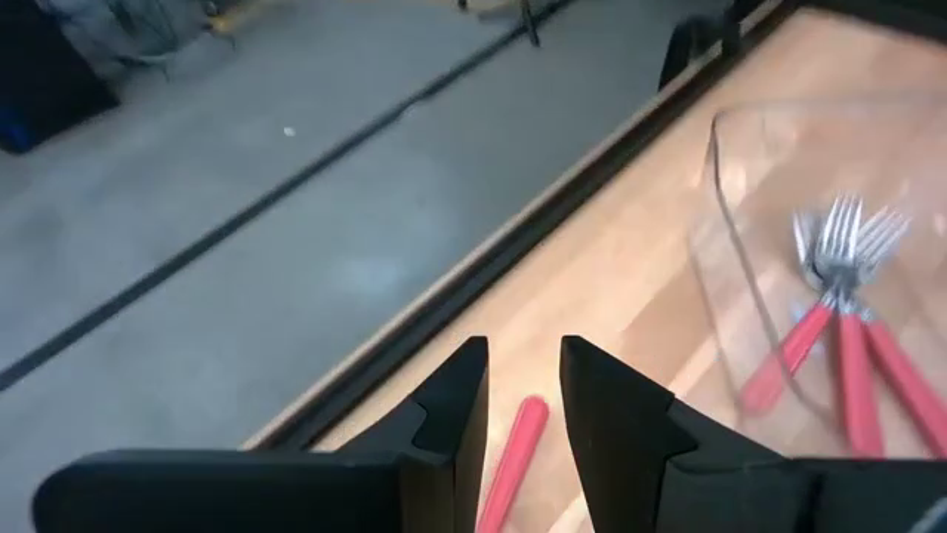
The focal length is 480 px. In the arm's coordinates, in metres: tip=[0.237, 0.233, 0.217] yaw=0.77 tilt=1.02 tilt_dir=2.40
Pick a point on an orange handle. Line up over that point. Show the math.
Orange handle: at (761, 391)
Spot straight below the gripper: below the picture
Offset right in the picture ≈ 0.156 m
Offset up in the picture ≈ 0.079 m
Picture right, in the arm's axes = (cos(yaw), sin(yaw)) = (cos(0.77), sin(0.77)) = (0.718, 0.696)
Picture up, in the arm's axes = (-sin(yaw), cos(yaw)) = (-0.696, 0.718)
Move = offset right * picture right + offset up * picture up = 0.156 * (0.718, 0.696) + 0.079 * (-0.696, 0.718) = (0.057, 0.165) m
Goal = tip + move = (0.237, 0.233) + (0.057, 0.165) = (0.294, 0.398) m
Distance to move = sqrt(0.057^2 + 0.165^2) = 0.175 m
Lined up to begin with (within 0.02 m)? 0.175 >= 0.02, so no
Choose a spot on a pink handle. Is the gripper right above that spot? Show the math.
Pink handle: at (534, 409)
Spot straight below the gripper: below the picture
Offset right in the picture ≈ 0.007 m
Offset up in the picture ≈ 0.074 m
Picture right, in the arm's axes = (cos(yaw), sin(yaw)) = (cos(0.77), sin(0.77)) = (0.718, 0.696)
Picture up, in the arm's axes = (-sin(yaw), cos(yaw)) = (-0.696, 0.718)
Move = offset right * picture right + offset up * picture up = 0.007 * (0.718, 0.696) + 0.074 * (-0.696, 0.718) = (-0.046, 0.058) m
Goal = tip + move = (0.237, 0.233) + (-0.046, 0.058) = (0.191, 0.291) m
Distance to move = sqrt((-0.046)^2 + 0.058^2) = 0.074 m
Lined up (within 0.02 m)? 0.074 >= 0.02, so no
